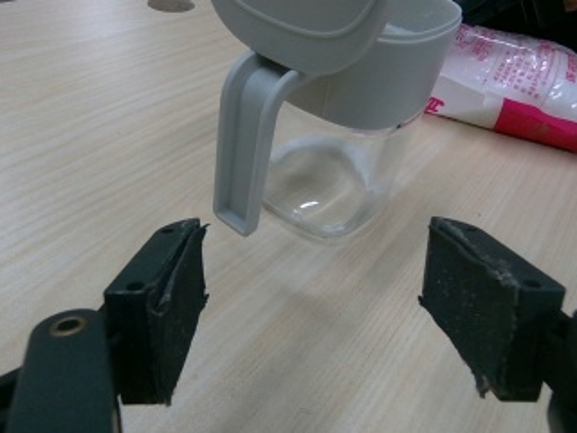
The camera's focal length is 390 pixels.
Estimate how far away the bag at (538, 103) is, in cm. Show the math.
Physical size ≈ 7.0 cm
Opposite edges: (529, 140), (554, 44)
Size in the image = √((554 - 529)² + (140 - 44)²) = 99 px
Depth = focal length · physical size / size in the image = 390 · 7.0 / 99 = 27.6 cm
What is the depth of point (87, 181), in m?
0.213
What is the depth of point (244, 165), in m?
0.149
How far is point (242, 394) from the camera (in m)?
0.145
